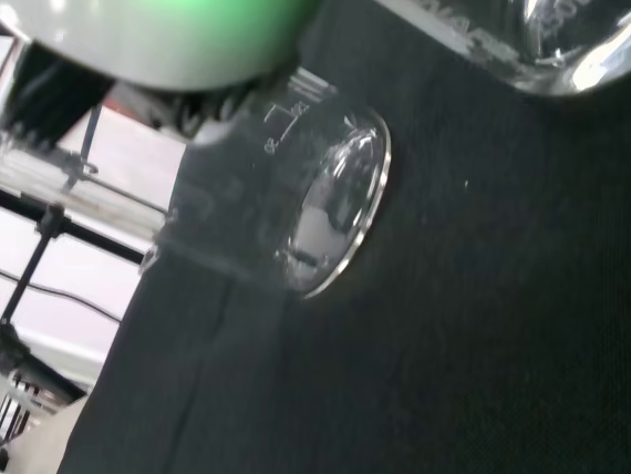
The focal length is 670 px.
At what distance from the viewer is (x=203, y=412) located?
0.24 metres

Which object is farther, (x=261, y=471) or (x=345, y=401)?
(x=261, y=471)

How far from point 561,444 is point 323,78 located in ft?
0.69

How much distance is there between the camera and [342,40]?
0.28m

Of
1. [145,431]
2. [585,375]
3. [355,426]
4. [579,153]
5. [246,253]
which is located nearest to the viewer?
[585,375]

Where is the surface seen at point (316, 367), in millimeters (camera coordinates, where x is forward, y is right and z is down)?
(176, 0, 34)

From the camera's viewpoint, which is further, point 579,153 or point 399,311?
point 399,311

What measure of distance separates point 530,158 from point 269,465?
103mm

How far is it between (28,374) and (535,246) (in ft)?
1.83

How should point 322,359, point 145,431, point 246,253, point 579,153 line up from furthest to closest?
point 145,431, point 246,253, point 322,359, point 579,153

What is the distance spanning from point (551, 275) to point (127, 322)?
38.3 centimetres

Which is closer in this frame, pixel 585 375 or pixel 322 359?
pixel 585 375

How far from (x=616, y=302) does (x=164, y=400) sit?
0.761 feet

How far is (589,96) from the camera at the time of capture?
122 mm

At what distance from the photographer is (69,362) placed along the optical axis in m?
1.81

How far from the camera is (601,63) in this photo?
119 millimetres

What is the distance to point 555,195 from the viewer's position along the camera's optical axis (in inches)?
4.70

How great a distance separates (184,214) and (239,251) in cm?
2.0

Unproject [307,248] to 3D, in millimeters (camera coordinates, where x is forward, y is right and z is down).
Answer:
(207, -3, 4)

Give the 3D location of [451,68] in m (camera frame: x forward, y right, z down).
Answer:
(0.177, 0.035, -0.044)

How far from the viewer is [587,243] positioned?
10.8 cm

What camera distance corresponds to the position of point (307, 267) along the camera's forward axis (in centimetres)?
20.0

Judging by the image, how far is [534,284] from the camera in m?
0.12
